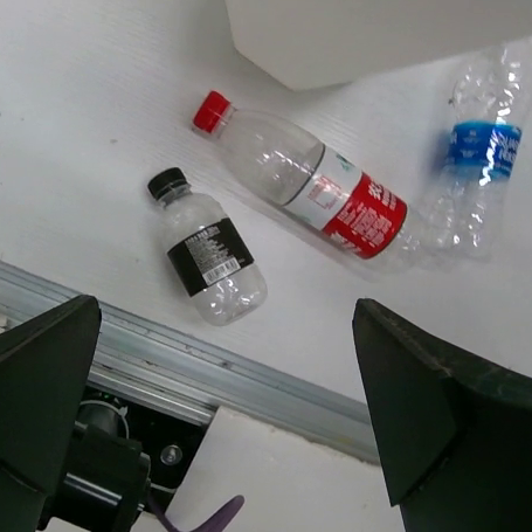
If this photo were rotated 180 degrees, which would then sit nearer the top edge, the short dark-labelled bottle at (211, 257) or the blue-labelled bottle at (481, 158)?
the short dark-labelled bottle

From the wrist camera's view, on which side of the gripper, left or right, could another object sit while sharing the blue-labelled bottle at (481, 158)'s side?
right

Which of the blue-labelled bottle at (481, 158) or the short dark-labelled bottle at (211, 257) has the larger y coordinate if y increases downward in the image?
the short dark-labelled bottle

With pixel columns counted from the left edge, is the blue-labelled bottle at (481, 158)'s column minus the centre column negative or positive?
positive

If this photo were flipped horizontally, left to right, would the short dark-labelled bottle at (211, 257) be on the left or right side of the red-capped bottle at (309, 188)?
right

